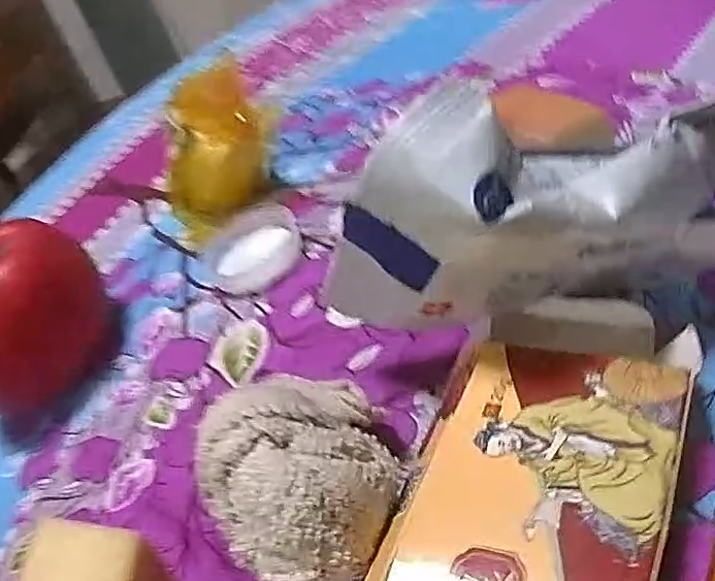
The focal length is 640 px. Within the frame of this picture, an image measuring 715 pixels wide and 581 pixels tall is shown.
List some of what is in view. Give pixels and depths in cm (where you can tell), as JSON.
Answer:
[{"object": "red apple", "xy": [19, 327], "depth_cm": 21.7}, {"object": "beige paper ball", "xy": [292, 482], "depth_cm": 12.7}, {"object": "yellow wrapper", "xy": [215, 152]}]

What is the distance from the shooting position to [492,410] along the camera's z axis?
0.136 meters

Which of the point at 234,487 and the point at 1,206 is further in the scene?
the point at 1,206

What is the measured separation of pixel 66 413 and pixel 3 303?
2.08 inches

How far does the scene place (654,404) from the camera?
124mm

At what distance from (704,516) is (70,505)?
0.666 ft

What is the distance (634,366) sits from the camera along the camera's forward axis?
0.437ft

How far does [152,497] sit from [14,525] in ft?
0.237

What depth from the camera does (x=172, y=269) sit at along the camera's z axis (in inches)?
10.92

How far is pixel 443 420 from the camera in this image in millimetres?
139

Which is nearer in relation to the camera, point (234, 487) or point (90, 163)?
point (234, 487)

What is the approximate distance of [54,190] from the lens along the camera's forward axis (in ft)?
1.408

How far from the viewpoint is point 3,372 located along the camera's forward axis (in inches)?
8.53

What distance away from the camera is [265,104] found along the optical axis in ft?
1.245

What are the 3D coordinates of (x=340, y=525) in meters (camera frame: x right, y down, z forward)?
(-0.004, 0.049, 0.127)

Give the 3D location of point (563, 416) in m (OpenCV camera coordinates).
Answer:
(0.045, 0.027, 0.129)

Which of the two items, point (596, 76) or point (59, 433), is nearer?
point (59, 433)

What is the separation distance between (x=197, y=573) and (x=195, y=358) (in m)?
0.086
